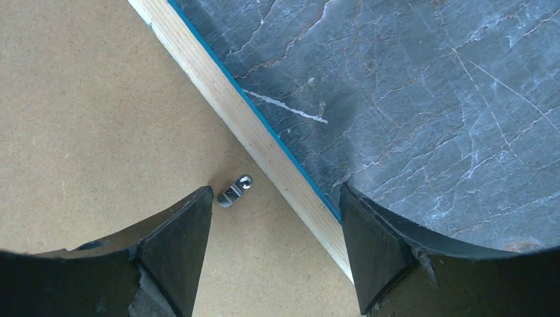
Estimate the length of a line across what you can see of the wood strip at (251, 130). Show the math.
Real size ≈ 1.5 cm
Opposite edges: (239, 140), (262, 122)
Size in the image = √((262 − 239)² + (140 − 122)²) = 29 px
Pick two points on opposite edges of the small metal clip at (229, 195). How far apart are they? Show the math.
Real size ≈ 2.3 cm
Opposite edges: (219, 205), (250, 177)
Size in the image = √((250 − 219)² + (205 − 177)²) = 42 px
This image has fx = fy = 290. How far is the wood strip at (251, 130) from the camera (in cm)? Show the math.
Distance = focal length × real size ÷ size in the image = 290 × 1.5 ÷ 29 = 15.0 cm
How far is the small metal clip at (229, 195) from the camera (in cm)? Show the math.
Distance = focal length × real size ÷ size in the image = 290 × 2.3 ÷ 42 = 15.9 cm
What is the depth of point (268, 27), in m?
0.15
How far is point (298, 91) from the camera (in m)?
0.15
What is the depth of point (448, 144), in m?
0.15
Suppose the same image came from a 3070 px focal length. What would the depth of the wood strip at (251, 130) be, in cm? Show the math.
Distance = focal length × real size ÷ size in the image = 3070 × 1.5 ÷ 29 = 158.8 cm
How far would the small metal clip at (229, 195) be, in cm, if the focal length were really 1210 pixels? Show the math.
Distance = focal length × real size ÷ size in the image = 1210 × 2.3 ÷ 42 = 66.3 cm
